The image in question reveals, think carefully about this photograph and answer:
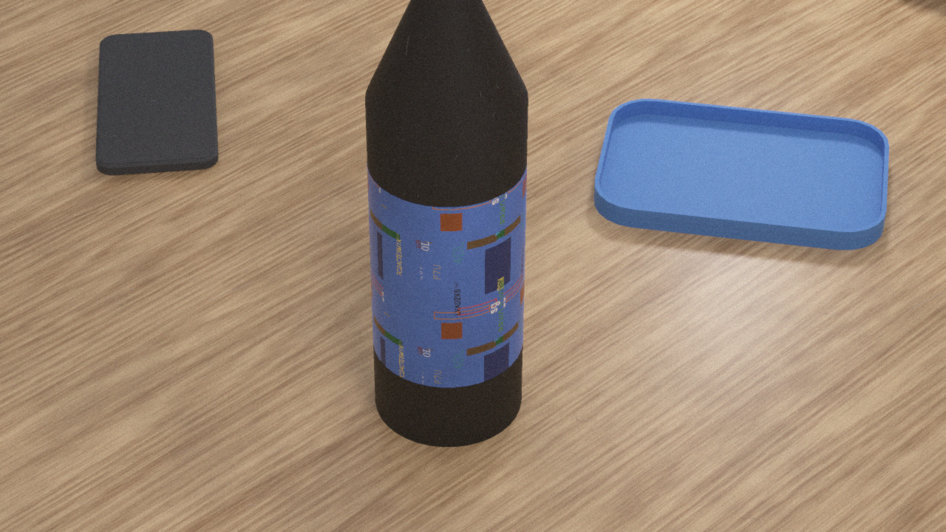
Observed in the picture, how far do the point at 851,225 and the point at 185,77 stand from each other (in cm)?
42.2

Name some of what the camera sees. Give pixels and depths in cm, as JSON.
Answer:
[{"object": "tray", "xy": [743, 174], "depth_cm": 125.3}]

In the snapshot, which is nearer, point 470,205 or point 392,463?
point 470,205

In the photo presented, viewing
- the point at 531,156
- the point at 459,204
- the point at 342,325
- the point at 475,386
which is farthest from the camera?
the point at 531,156

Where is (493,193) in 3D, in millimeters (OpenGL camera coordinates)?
(9, 34, -980)

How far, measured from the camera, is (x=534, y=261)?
1.19 m

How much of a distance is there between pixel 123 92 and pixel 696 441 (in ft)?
1.48

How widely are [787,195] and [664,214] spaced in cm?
8.1

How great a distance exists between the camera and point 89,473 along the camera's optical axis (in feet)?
3.46

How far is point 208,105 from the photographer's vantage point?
130.0cm

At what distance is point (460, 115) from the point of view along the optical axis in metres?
0.95

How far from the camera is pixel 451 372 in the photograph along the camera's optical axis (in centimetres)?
103.9

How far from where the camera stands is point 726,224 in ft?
3.94

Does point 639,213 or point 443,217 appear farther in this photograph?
point 639,213

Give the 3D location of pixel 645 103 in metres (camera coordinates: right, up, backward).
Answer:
(0.106, 0.100, -1.297)

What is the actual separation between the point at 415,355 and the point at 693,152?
305 millimetres

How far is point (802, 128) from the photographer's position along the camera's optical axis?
1.29 m

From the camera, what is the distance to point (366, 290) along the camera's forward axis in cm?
117.0
